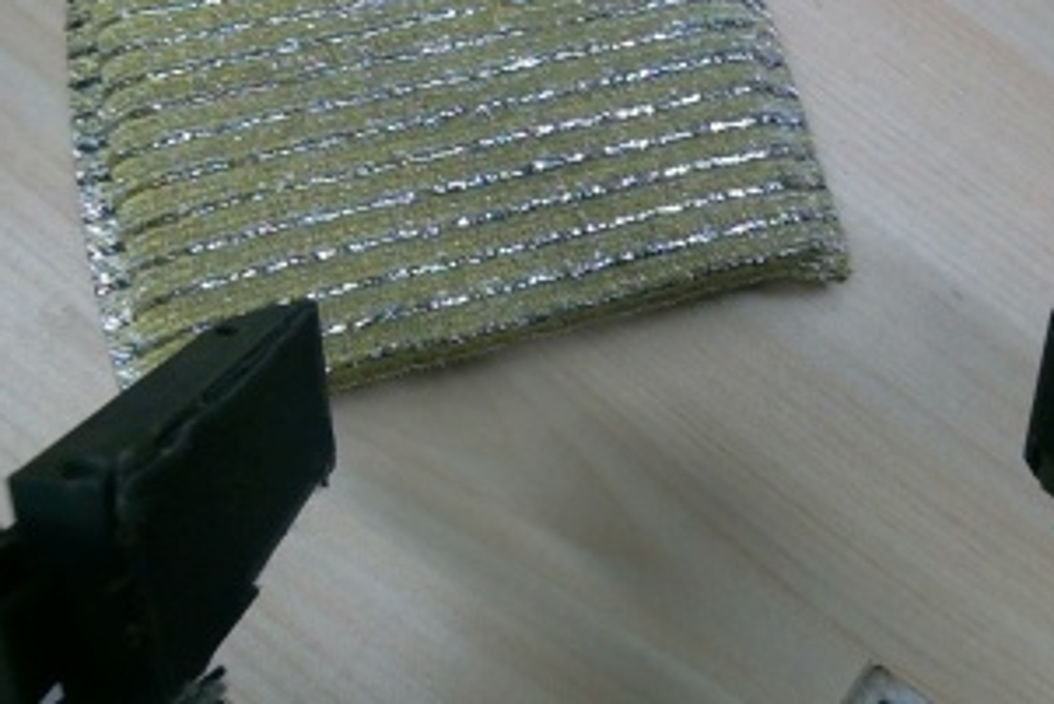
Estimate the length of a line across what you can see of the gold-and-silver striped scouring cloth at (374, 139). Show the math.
Real span ≈ 13.7 cm
Edge pixels: (82, 193), (782, 64)
Span in pixels = √((782 - 82)² + (193 - 64)²) = 712 px
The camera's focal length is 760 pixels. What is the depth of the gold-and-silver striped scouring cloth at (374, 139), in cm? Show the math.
Distance = focal length · real span / span in pixels = 760 · 13.7 / 712 = 14.6 cm
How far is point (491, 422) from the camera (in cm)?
14.1
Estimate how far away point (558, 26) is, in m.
0.151
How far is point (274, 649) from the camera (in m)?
0.132
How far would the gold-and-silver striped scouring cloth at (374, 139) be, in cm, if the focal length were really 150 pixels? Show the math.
Distance = focal length · real span / span in pixels = 150 · 13.7 / 712 = 2.9 cm
